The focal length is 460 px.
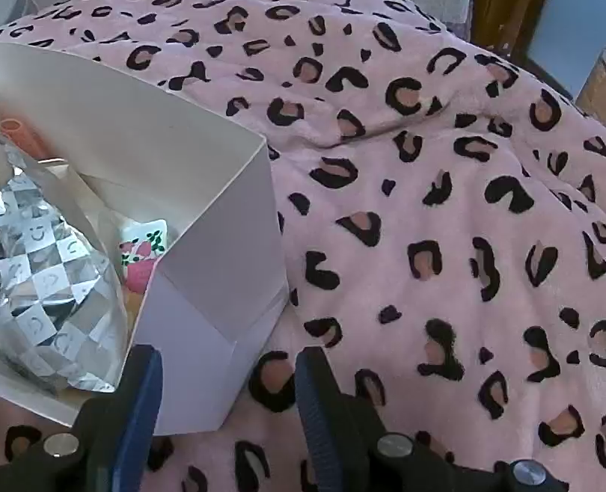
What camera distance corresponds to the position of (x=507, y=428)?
25.3cm

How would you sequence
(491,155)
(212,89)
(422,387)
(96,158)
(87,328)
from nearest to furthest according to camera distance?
1. (87,328)
2. (96,158)
3. (422,387)
4. (491,155)
5. (212,89)

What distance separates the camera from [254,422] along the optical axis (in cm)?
25.9

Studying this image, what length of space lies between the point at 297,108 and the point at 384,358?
209mm

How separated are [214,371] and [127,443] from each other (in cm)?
13.1

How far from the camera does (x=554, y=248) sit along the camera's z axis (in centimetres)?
29.5

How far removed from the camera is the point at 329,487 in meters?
0.08

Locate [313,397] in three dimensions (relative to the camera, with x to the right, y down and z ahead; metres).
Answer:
(0.003, 0.035, 0.102)

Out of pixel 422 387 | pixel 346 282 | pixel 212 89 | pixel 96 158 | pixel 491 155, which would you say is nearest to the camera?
pixel 96 158

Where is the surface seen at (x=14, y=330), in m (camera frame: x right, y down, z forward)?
(-0.100, 0.031, 0.138)

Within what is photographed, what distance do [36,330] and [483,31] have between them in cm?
141.3

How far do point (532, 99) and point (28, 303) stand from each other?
15.69 inches

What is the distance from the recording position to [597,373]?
265mm

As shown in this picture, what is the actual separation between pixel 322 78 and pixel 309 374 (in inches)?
13.28

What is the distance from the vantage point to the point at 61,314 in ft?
0.45

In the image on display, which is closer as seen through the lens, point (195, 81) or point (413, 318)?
point (413, 318)

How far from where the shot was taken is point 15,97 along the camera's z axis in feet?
0.63

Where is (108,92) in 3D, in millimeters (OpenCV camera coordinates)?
(-78, -64, 170)

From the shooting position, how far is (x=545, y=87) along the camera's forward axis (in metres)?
0.36

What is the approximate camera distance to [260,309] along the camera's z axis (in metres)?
0.23

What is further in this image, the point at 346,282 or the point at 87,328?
the point at 346,282

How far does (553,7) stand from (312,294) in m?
1.28

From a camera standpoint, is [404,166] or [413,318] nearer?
[413,318]
